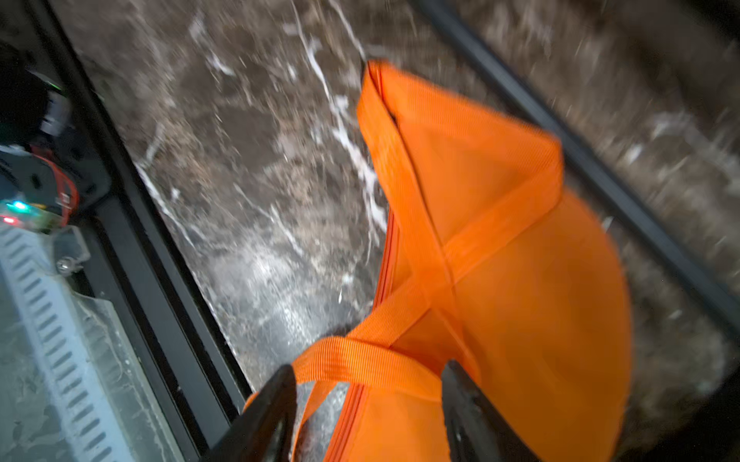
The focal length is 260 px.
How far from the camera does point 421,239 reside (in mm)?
193

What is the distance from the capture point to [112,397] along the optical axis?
196 mm

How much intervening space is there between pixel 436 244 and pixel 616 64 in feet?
0.704

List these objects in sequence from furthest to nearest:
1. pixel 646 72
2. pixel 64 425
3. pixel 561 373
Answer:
1. pixel 646 72
2. pixel 64 425
3. pixel 561 373

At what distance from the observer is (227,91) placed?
235 millimetres

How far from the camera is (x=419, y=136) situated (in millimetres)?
203

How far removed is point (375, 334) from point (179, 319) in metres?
0.159

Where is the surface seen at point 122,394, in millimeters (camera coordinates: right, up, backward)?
(-187, -117, -196)

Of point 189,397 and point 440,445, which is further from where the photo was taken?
point 189,397

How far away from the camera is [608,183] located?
0.571ft

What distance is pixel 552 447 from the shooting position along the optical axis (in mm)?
168

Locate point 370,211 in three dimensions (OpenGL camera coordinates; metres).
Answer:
(0.002, 0.014, -0.211)

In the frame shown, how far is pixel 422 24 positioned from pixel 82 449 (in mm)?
419

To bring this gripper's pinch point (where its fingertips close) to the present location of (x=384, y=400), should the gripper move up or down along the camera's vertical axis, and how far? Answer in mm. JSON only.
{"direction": "down", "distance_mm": 64}

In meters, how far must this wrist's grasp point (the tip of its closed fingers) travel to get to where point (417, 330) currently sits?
0.098

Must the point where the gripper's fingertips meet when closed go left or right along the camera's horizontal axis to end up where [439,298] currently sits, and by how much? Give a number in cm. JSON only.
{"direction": "right", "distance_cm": 5.0}

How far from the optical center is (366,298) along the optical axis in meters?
0.201

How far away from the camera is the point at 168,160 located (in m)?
0.229

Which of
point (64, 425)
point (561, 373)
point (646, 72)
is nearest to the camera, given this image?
point (561, 373)

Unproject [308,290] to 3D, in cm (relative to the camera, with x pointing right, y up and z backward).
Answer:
(-4.8, -4.5, -20.5)

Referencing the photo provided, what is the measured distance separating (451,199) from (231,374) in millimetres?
209

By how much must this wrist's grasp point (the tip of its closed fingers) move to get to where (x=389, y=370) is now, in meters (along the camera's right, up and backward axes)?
(0.014, -0.041, -0.083)

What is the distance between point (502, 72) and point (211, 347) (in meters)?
0.294

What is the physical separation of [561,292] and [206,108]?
321mm

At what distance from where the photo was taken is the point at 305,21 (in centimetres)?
24.1

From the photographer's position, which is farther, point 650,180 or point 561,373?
point 650,180

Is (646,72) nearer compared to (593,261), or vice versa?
(593,261)
